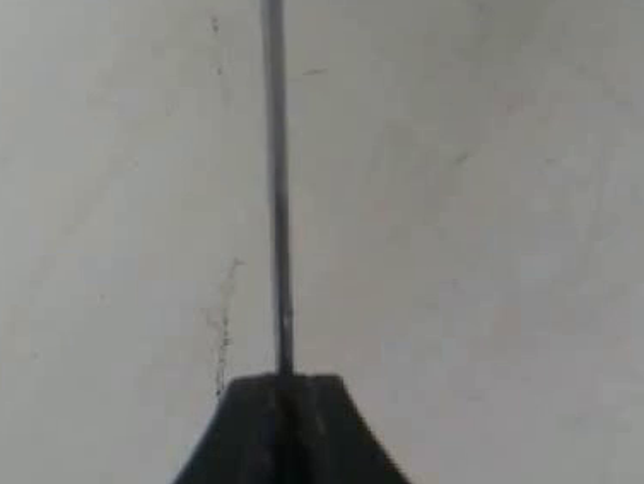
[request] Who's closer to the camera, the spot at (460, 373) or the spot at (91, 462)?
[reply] the spot at (460, 373)
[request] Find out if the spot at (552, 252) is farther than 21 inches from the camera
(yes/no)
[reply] no
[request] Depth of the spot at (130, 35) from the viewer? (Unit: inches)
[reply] 9.2 inches
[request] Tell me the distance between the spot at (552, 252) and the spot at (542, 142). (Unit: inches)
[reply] 1.2 inches
